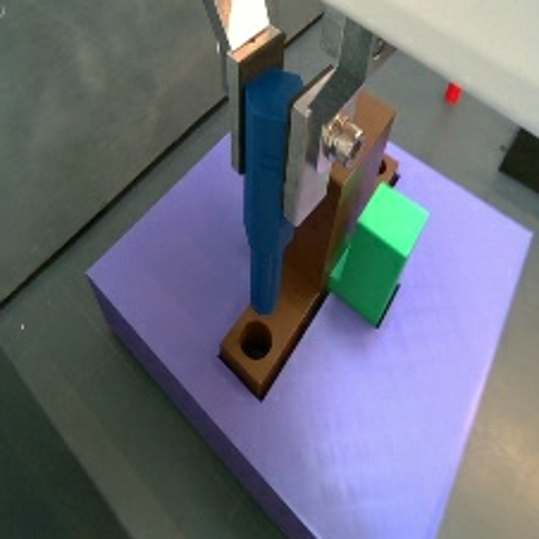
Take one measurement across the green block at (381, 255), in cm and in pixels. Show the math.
Actual size: about 2.9 cm
Edges: (352, 241), (403, 266)
Size in pixels = sqrt((403 - 352)^2 + (266 - 241)^2) = 57 px
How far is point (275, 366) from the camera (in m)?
0.22
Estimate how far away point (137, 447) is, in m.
0.25
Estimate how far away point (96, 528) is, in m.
0.20
